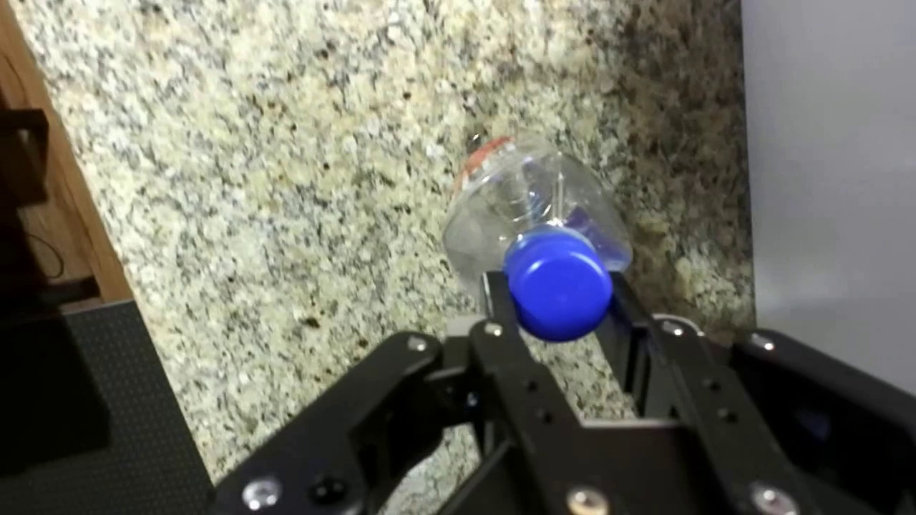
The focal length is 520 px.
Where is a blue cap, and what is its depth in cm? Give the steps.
Pixel: (561, 288)
Edge pixels: (541, 229), (577, 337)
Apparent span = √((577 - 541)² + (337 - 229)²) = 114 px
True span ≈ 3.6 cm
Depth = focal length × true span / apparent span = 520 × 3.6 / 114 = 16.4 cm
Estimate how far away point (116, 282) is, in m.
1.300
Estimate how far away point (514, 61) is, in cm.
34.3
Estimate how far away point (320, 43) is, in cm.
34.3
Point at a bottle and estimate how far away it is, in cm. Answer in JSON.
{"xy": [532, 220], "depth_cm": 18.9}
